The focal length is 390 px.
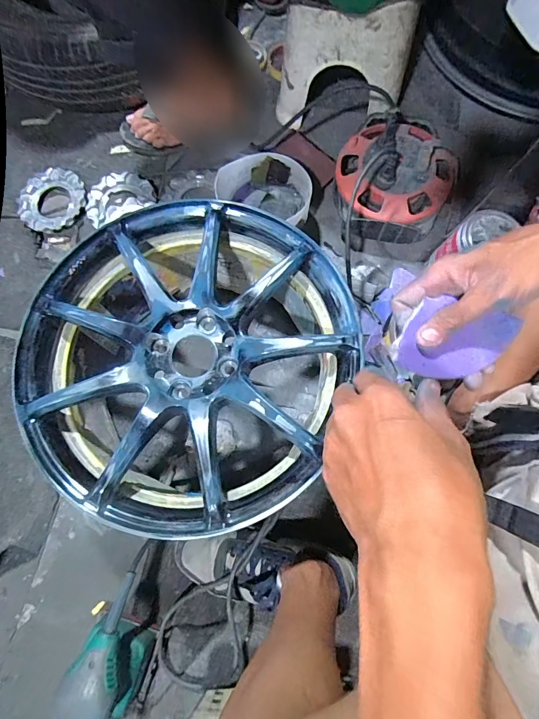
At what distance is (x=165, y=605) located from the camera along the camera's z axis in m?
0.60

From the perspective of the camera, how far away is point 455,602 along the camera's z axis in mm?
155

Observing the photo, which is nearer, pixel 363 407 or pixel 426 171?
pixel 363 407

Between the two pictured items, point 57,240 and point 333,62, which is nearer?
point 333,62

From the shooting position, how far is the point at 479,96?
801 millimetres

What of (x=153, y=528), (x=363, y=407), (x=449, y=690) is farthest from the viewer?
(x=153, y=528)

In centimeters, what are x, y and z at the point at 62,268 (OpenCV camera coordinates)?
(-27.8, -12.2, 52.2)

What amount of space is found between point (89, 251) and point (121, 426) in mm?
287

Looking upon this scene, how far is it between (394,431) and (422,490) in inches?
1.36

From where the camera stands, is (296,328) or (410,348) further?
(296,328)

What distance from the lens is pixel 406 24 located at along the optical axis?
0.62 metres

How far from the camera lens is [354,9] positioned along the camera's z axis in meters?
0.57

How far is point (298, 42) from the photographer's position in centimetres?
65.1

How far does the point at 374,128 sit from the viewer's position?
70.1cm

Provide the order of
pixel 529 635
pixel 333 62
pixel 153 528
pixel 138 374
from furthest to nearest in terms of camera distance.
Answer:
pixel 333 62, pixel 138 374, pixel 153 528, pixel 529 635

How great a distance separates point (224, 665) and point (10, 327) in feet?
2.17

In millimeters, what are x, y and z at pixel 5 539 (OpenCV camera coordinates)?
(-424, 289, 624)

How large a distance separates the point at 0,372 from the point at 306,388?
0.54 meters

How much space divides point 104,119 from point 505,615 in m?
1.02

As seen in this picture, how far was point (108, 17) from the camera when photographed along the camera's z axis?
535 mm

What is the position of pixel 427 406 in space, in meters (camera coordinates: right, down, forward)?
(0.104, 0.031, 0.255)

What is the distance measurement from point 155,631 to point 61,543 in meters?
0.21

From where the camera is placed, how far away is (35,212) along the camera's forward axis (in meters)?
0.75
